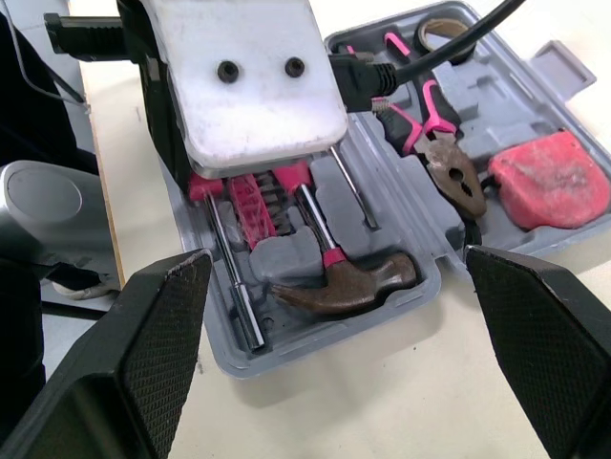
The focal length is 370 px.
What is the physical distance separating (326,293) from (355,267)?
0.02 metres

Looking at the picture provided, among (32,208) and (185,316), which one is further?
(32,208)

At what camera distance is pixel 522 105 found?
24.5 cm

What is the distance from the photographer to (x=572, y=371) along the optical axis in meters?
0.06

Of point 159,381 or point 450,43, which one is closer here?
point 159,381

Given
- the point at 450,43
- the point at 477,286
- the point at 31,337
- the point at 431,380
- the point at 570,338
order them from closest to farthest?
1. the point at 570,338
2. the point at 477,286
3. the point at 450,43
4. the point at 431,380
5. the point at 31,337

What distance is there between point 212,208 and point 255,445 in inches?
4.88

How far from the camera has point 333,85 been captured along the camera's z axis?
108 mm

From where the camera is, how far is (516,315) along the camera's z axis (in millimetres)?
78

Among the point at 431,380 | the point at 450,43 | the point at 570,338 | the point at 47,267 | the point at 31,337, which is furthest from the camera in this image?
the point at 47,267

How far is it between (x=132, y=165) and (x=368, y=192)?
0.16 metres

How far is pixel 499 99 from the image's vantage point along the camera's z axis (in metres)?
0.25

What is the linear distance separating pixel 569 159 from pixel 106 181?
28.9 cm

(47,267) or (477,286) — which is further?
(47,267)

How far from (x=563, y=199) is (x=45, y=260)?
38.8 cm

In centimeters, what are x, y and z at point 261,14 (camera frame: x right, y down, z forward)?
(-1.3, -6.2, 10.6)

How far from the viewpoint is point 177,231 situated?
0.747 ft

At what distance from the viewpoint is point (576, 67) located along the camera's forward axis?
22.7 centimetres

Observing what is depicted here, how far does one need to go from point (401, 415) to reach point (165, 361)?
0.14 meters

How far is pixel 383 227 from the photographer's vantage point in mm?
207

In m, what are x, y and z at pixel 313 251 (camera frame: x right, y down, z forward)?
(0.005, 0.011, 0.202)

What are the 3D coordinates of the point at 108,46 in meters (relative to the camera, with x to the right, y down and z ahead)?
(-0.079, -0.074, 0.149)

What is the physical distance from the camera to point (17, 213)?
0.977ft
